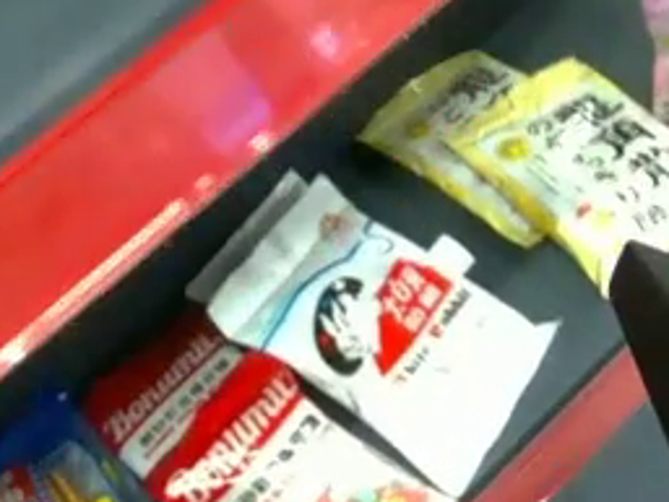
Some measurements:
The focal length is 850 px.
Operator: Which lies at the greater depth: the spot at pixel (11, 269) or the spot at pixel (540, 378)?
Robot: spot at pixel (540, 378)
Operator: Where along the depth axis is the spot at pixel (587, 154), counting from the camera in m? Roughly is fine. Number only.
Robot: 0.66
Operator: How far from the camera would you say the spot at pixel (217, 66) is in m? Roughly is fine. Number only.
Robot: 0.22
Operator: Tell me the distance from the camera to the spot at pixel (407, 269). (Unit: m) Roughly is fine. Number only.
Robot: 0.61
